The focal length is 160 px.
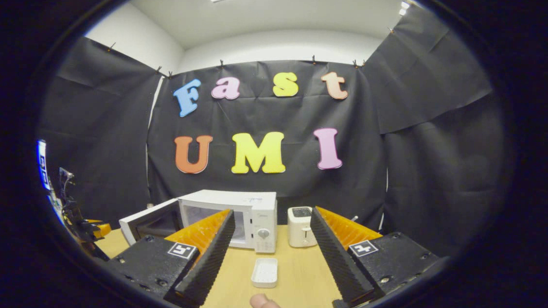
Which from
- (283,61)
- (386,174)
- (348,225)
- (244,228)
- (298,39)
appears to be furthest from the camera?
(298,39)

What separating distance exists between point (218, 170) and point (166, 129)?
2.025ft

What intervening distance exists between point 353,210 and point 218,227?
1157 mm

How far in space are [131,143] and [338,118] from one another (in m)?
1.57

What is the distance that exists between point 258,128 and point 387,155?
100.7cm

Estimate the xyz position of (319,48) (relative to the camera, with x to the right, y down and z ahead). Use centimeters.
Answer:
(54.9, -135.7, 135.2)

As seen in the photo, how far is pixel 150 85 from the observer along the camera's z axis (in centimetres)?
93.2

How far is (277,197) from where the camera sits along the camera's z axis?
101.9 centimetres

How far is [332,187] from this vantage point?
1.03 m

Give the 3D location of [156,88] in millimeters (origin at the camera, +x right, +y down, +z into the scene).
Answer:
(-1058, -670, 1002)

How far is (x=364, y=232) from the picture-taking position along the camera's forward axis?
0.293 feet

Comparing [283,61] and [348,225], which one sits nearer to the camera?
[348,225]

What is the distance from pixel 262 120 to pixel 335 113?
55.3cm

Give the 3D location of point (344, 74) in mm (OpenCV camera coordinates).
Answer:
(645, -797, 1130)

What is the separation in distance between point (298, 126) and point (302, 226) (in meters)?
0.76

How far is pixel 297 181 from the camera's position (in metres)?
1.03

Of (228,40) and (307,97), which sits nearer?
(307,97)

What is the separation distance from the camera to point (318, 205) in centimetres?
101.3

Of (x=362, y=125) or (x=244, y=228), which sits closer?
(x=244, y=228)

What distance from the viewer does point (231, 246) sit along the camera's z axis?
0.57 m

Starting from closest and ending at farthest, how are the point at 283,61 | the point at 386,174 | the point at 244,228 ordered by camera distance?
the point at 244,228 < the point at 386,174 < the point at 283,61

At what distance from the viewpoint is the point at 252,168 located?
1.05 metres

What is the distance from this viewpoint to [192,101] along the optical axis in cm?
109.7
